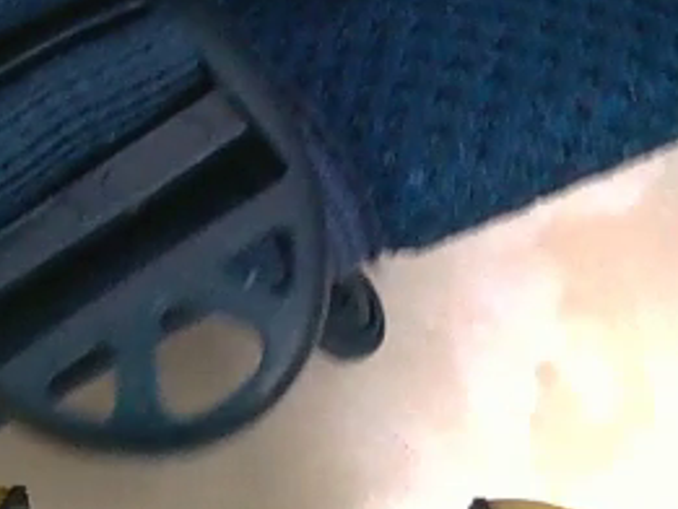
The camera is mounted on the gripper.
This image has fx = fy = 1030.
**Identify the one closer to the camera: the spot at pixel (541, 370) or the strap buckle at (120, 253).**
That would be the strap buckle at (120, 253).

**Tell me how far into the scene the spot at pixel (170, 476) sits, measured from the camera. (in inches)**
Close to 4.8 in.

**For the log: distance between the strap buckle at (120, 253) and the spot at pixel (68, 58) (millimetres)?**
About 17 mm.

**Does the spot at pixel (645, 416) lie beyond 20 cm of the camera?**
no

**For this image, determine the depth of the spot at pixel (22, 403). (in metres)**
Somewhere near 0.075 m.

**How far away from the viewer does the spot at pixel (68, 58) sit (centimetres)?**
Around 8.1 cm.

